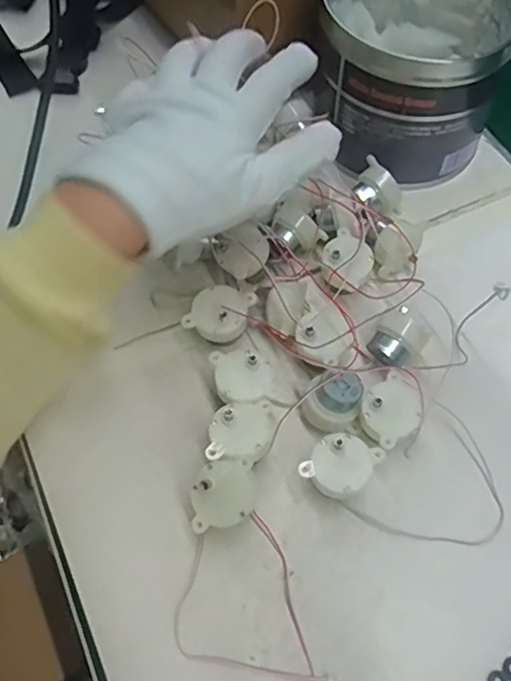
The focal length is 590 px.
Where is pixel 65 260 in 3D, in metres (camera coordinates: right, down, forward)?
(-0.084, -0.035, 0.270)

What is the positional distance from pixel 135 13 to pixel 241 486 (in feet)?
1.460

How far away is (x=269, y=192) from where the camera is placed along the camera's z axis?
31.2cm

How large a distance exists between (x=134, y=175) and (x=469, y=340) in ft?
0.705

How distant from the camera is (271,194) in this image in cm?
31.3

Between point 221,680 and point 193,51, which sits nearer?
point 221,680

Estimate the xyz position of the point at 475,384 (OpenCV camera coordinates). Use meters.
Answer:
(0.131, 0.026, 0.344)

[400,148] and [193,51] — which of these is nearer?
[193,51]

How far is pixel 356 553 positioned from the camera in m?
0.303

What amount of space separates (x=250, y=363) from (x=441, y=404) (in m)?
0.114

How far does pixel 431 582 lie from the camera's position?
29.5 cm

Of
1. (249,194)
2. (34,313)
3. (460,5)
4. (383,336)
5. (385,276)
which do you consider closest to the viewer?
(34,313)

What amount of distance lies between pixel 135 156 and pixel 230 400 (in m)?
0.132

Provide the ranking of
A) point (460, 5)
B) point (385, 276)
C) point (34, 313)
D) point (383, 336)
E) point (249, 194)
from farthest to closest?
1. point (460, 5)
2. point (385, 276)
3. point (383, 336)
4. point (249, 194)
5. point (34, 313)

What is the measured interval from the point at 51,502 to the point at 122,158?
181 mm

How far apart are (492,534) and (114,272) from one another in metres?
0.235

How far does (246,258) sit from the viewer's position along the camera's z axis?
0.362 metres

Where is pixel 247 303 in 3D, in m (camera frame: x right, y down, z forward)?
(-0.004, -0.022, 0.353)

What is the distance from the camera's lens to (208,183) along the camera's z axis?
11.49 inches

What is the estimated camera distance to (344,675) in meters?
0.275

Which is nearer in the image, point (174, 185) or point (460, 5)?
point (174, 185)

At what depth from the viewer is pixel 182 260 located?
0.377 metres

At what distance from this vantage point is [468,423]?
1.094 ft
